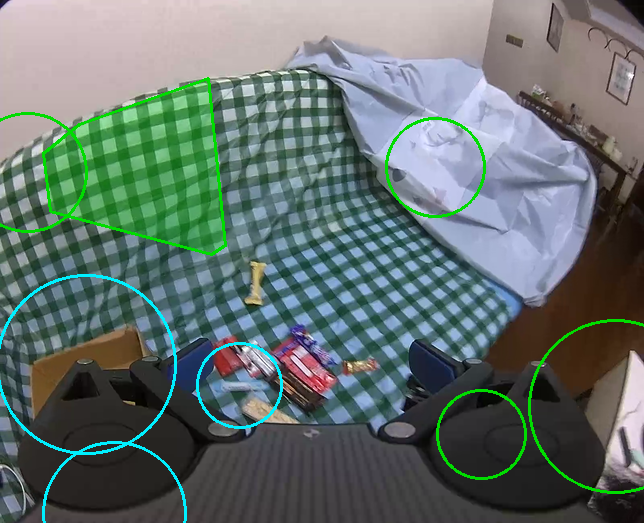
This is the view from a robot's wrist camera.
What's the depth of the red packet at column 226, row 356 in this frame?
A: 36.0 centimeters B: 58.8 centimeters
B
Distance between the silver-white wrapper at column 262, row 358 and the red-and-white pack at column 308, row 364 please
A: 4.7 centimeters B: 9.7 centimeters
B
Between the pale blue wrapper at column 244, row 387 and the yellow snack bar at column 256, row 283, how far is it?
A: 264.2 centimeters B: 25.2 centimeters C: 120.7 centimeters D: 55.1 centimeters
B
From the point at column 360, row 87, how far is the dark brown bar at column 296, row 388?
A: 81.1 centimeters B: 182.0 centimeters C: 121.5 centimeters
A
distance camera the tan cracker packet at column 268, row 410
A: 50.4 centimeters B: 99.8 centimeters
A
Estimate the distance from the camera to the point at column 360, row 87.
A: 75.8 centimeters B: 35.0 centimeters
A
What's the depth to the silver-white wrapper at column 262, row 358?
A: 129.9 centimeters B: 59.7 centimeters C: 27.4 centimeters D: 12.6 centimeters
B
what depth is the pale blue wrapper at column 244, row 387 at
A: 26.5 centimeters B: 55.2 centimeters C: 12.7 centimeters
B
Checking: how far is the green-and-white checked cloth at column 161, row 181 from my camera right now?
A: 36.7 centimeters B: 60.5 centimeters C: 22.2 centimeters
B
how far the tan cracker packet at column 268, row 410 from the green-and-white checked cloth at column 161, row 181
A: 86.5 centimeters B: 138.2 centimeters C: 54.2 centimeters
C
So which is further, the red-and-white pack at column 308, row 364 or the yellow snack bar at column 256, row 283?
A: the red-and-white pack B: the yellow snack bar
B
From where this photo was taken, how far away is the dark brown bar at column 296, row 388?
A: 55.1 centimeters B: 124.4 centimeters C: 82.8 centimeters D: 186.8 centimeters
A
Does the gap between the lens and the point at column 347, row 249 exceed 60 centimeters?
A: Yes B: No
A
